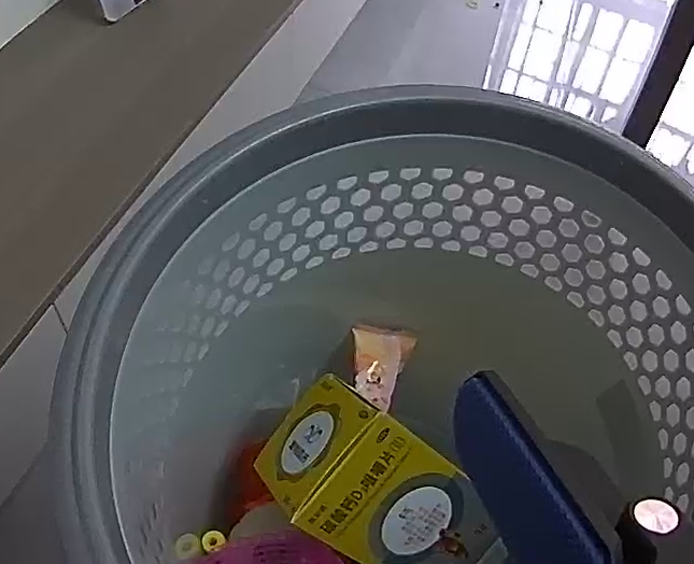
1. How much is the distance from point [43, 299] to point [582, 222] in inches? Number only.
18.3
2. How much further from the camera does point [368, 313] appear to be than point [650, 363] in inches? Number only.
2.4
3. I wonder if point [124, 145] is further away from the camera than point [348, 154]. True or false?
true
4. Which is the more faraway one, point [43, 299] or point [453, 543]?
point [43, 299]
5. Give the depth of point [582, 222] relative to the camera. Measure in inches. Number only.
11.3
